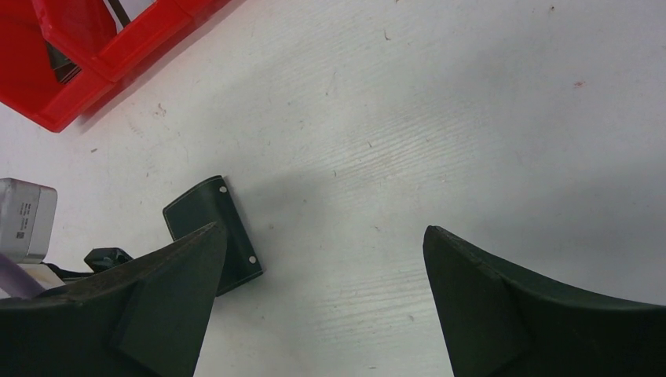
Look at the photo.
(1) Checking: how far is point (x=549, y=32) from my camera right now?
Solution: 22 cm
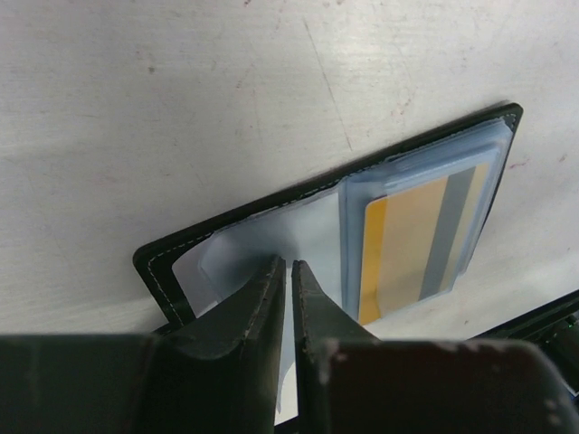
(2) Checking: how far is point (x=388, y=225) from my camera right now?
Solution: 15 cm
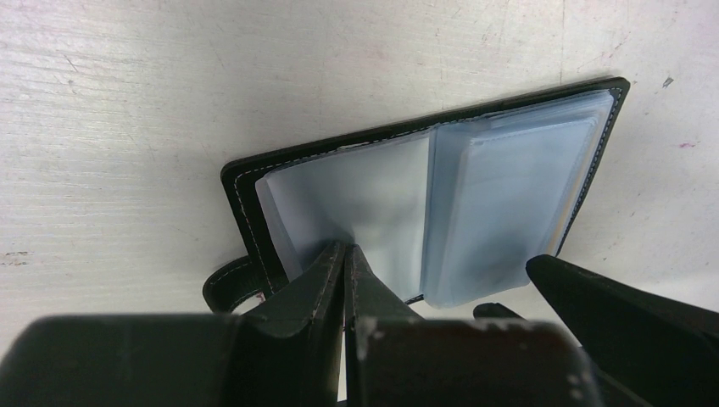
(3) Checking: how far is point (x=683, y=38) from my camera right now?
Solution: 15 cm
